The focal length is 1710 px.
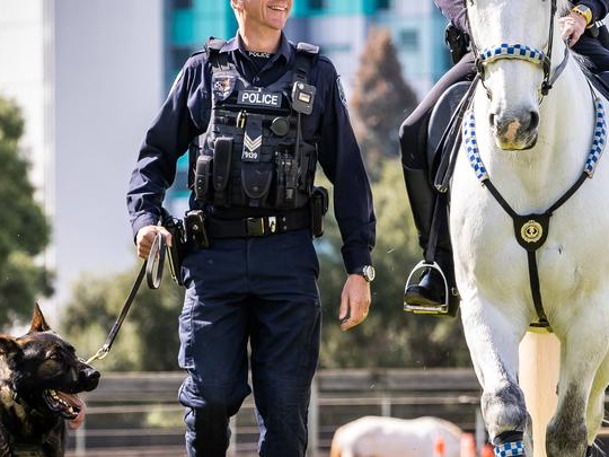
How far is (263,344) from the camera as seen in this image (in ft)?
27.5

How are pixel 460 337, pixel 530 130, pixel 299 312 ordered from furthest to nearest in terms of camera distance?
pixel 460 337 > pixel 299 312 > pixel 530 130

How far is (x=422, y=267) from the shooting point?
8.35m

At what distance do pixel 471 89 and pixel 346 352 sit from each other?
1661 inches

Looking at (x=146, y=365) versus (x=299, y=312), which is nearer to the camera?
(x=299, y=312)

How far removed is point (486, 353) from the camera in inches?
306

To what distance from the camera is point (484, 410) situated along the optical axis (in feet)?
25.3

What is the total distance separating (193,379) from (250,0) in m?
1.88

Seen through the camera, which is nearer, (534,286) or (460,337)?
(534,286)

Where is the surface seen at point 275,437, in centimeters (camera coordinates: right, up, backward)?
(-14, -100, -830)

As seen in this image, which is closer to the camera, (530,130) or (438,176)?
(530,130)

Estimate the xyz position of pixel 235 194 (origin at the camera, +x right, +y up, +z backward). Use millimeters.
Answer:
(-332, 163, -8283)

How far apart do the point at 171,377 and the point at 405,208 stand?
32127 millimetres

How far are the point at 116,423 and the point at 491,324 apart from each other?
41676 mm

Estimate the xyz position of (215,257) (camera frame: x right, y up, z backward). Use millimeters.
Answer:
(-425, -141, -8327)

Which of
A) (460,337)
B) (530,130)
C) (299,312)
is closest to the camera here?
(530,130)

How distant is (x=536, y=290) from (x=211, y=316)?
1.58m

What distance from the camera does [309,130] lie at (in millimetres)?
8431

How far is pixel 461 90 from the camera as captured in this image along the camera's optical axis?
868cm

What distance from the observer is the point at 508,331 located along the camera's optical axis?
25.7 ft

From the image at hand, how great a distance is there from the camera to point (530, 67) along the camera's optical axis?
286 inches

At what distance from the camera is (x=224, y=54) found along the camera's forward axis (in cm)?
855

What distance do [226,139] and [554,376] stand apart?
2.18 metres
